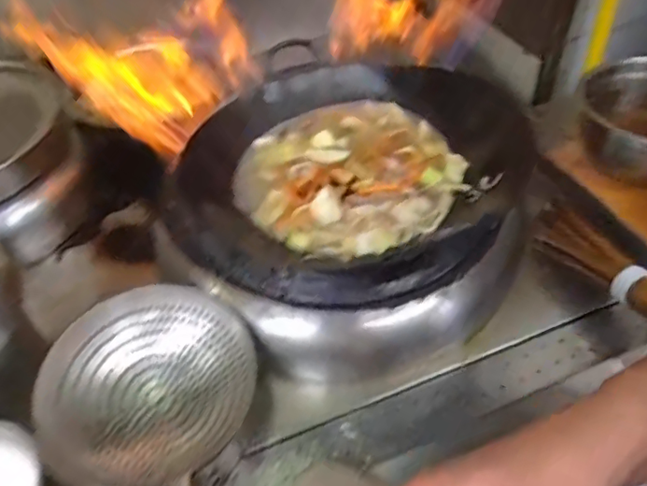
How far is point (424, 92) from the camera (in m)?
0.63
